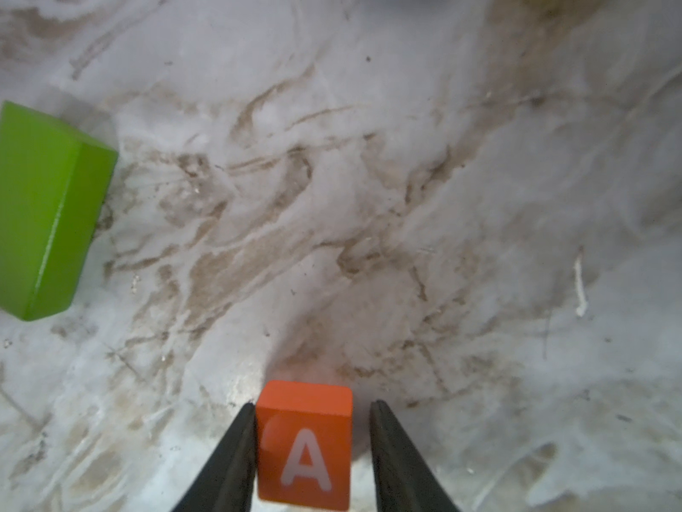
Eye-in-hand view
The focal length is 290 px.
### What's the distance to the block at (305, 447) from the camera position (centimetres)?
7.8 centimetres

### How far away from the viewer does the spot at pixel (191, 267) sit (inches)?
3.8 inches

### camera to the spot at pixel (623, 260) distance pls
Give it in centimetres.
9.0 centimetres

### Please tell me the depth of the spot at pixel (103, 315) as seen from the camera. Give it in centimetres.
10.0 centimetres

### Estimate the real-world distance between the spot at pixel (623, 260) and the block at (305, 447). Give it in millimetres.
103 millimetres

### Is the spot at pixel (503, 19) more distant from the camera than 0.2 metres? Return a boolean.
False

